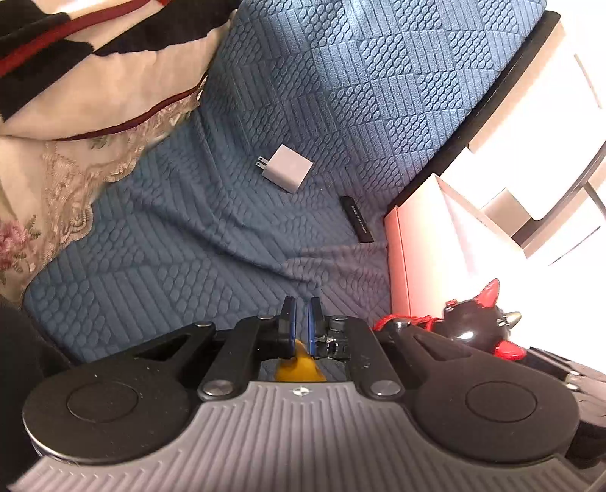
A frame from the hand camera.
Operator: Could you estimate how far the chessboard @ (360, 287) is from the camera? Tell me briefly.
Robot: I can't see the chessboard here.
Operator: please estimate depth for the spot at (270, 190)
Use a full sentence.
Robot: The camera's distance to the spot at (270, 190) comes out to 36.7 centimetres.
Operator: Between the spot at (319, 261) and the spot at (333, 441), which is at greater depth? Answer in a sentence.
Robot: Of the spot at (319, 261) and the spot at (333, 441), the more distant from the viewpoint is the spot at (319, 261).
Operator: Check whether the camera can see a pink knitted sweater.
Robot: nope
